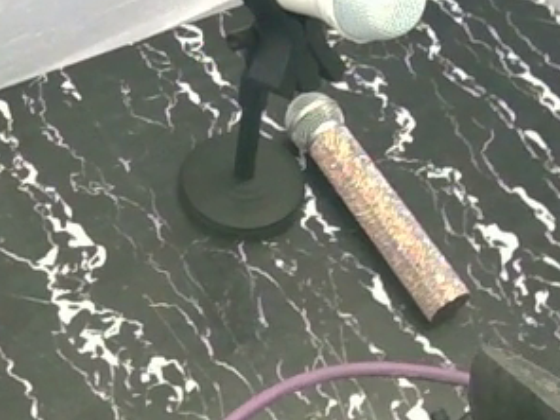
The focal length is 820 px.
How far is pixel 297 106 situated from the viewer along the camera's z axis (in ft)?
2.389

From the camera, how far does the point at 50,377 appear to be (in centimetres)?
59.5

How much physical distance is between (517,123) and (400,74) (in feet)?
0.401

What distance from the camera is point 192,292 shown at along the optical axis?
2.142ft

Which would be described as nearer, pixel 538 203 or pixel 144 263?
pixel 144 263

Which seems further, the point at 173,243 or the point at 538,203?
the point at 538,203

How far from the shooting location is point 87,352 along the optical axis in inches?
24.01

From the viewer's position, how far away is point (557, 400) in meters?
0.114

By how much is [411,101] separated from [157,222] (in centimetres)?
28.2

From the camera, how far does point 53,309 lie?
2.060 feet

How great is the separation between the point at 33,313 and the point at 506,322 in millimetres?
378

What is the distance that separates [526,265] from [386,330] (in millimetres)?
145

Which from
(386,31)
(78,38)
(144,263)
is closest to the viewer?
(386,31)

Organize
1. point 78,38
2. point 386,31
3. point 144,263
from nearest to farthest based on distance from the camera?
point 386,31 → point 144,263 → point 78,38

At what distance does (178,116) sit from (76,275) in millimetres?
190

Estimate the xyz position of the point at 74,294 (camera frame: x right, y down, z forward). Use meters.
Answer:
(-0.162, 0.067, 0.638)

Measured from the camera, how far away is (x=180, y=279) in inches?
25.91

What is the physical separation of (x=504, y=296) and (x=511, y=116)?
0.207 m

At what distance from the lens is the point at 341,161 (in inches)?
27.66

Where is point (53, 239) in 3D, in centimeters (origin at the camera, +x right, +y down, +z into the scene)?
(-18.6, 2.4, 66.6)

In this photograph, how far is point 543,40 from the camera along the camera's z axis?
0.882 metres

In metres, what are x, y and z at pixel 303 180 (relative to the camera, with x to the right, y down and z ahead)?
(0.019, -0.024, 0.714)

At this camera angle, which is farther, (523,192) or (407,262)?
(523,192)
